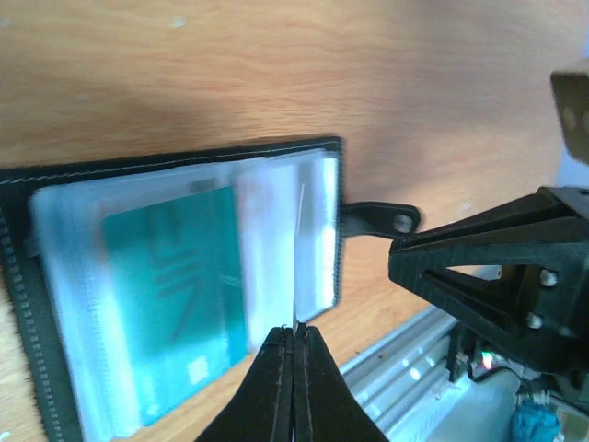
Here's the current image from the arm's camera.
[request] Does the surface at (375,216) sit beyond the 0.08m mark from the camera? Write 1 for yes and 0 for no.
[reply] 1
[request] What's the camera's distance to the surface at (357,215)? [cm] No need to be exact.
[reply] 21cm.
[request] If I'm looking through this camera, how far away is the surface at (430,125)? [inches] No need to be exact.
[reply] 10in.
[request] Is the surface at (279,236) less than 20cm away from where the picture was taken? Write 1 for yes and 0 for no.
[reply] 1
